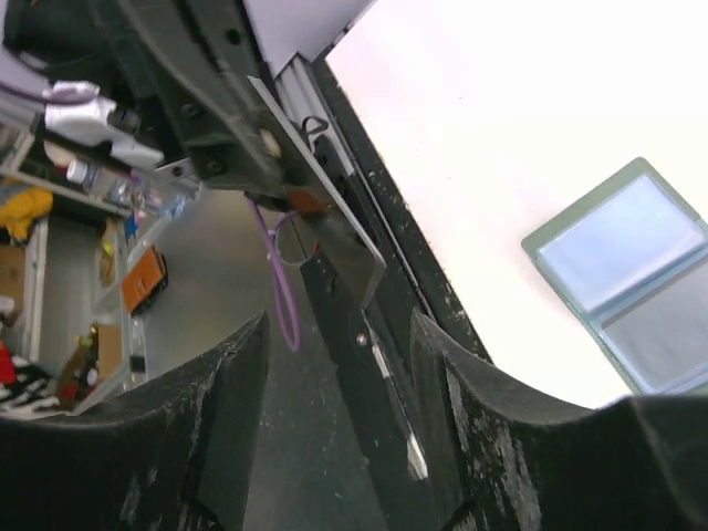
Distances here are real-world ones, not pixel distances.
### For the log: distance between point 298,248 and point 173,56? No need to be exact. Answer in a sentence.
A straight line from point 298,248 to point 173,56 would be 380mm long.

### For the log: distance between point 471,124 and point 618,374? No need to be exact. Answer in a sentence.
A straight line from point 471,124 to point 618,374 would be 269mm long.

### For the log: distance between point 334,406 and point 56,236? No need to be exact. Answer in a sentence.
A straight line from point 334,406 to point 56,236 would be 2721mm long.

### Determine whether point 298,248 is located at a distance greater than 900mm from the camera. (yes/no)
no

